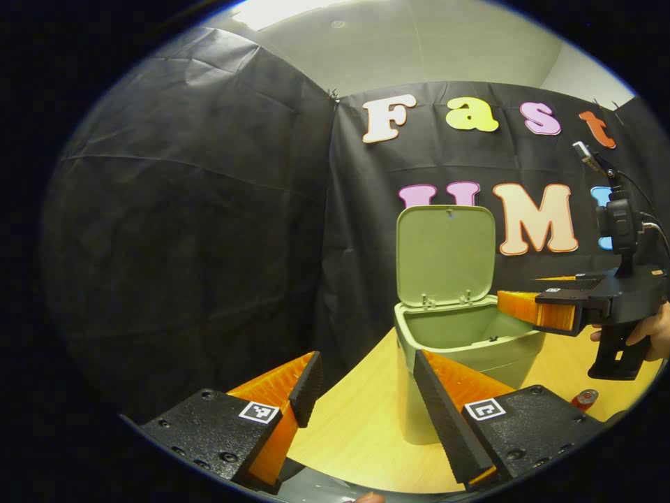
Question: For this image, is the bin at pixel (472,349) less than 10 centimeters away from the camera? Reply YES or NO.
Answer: NO

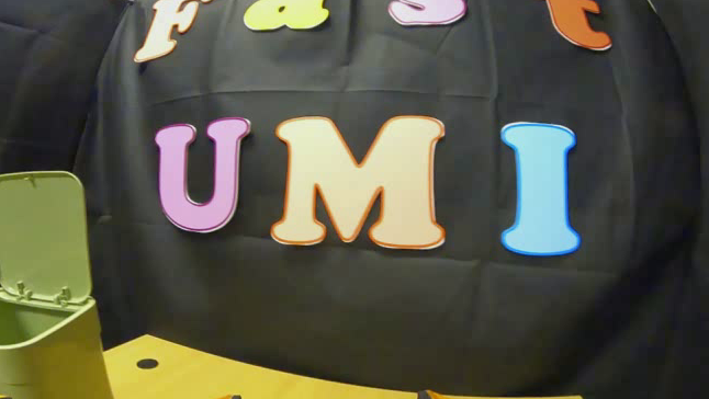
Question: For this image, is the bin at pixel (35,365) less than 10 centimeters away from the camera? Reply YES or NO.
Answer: NO

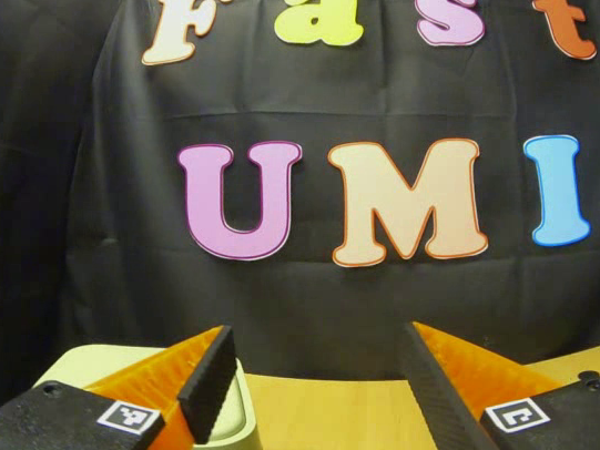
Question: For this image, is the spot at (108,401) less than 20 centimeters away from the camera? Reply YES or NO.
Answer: YES

